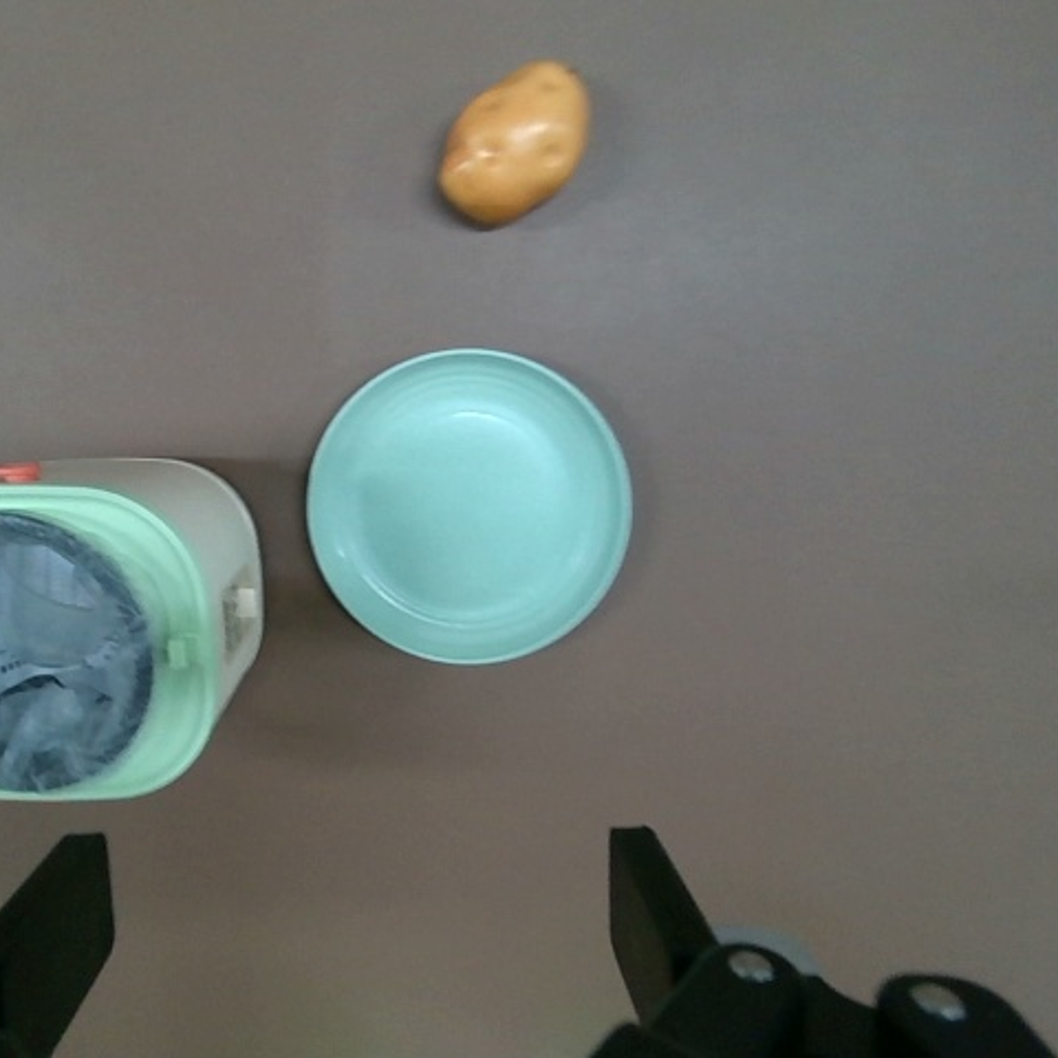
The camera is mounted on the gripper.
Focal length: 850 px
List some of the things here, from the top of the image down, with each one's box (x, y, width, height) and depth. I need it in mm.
potato: [439, 62, 152, 165]; 457 mm
turquoise plate: [306, 350, 327, 313]; 546 mm

